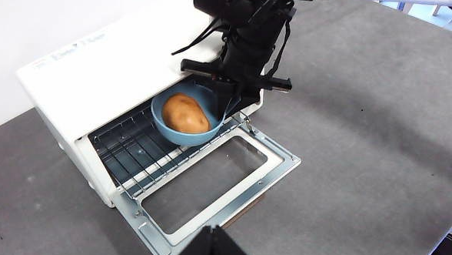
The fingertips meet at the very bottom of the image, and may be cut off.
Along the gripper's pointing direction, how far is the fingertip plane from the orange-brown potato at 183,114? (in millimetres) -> 438 millimetres
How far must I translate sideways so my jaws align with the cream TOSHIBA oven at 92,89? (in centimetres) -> left by 17.3 centimetres
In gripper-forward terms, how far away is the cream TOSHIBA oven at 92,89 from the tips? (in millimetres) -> 407 millimetres
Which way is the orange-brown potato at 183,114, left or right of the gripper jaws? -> left
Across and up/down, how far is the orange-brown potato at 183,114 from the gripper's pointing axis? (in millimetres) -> left by 46 millimetres / down by 44 millimetres
